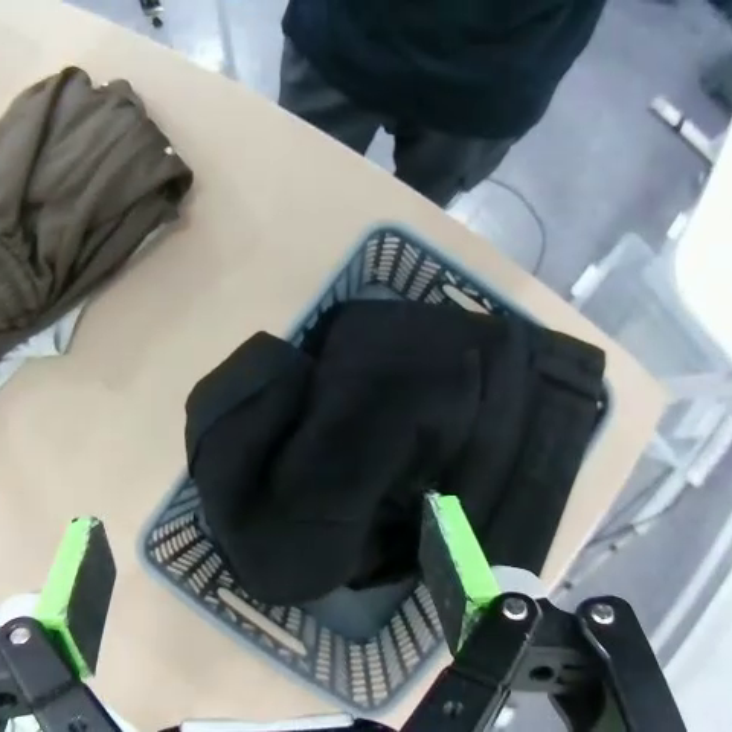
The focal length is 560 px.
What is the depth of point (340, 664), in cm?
40.8
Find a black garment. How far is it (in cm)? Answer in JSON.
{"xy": [319, 443], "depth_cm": 32.5}
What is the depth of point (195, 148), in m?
0.516
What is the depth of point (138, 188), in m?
0.436
